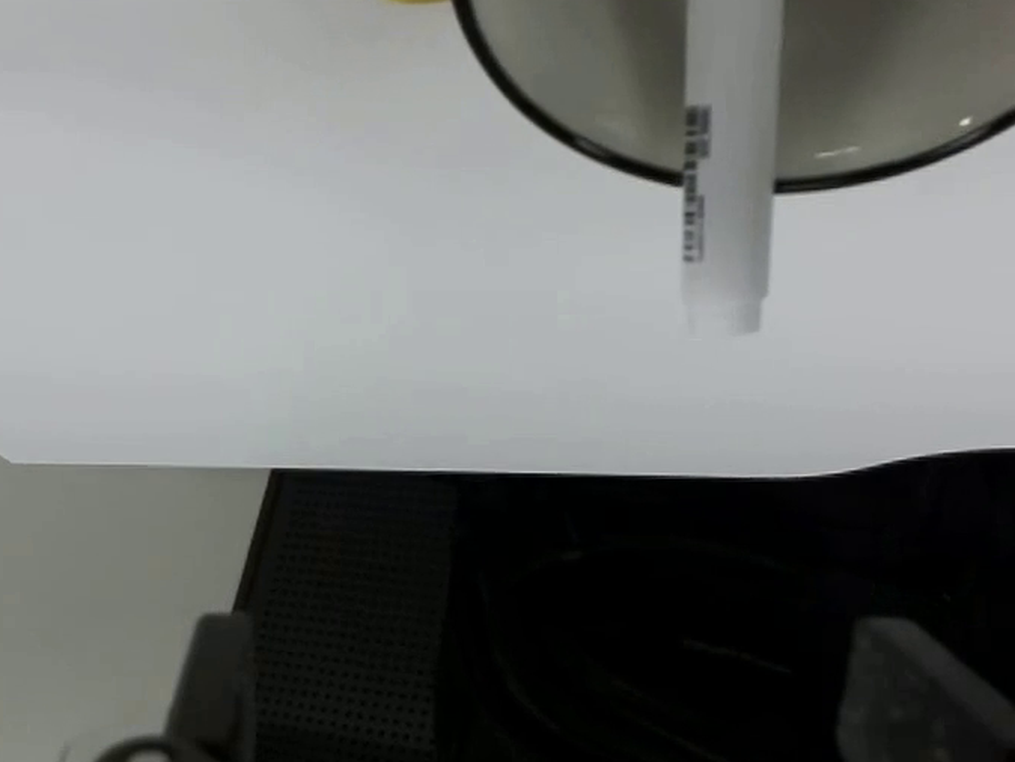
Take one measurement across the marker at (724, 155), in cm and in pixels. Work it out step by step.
Physical size ≈ 1.4 cm
Endpoints: (686, 154), (775, 158)
Size in the image = √((775 − 686)² + (158 − 154)²) = 89 px
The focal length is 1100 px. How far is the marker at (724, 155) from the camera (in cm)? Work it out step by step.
Depth = focal length × physical size / size in the image = 1100 × 1.4 / 89 = 17.3 cm
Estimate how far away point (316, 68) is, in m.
0.314
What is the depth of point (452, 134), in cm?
32.8
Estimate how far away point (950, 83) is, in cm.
17.6
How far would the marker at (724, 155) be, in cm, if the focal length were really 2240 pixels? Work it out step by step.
Depth = focal length × physical size / size in the image = 2240 × 1.4 / 89 = 35.2 cm
